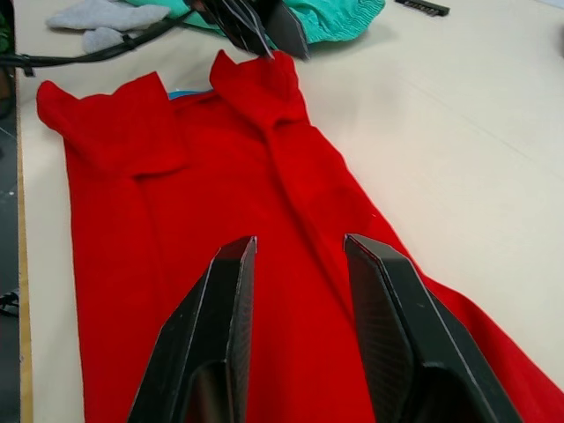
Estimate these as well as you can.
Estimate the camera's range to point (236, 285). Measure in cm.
About 6.9 centimetres.
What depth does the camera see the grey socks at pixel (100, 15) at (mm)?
About 447 millimetres.
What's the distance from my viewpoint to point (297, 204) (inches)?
About 9.6 inches.
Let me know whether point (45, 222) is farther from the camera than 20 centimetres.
Yep.
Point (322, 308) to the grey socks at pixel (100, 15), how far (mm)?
About 478 millimetres.
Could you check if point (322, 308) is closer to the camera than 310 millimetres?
Yep.
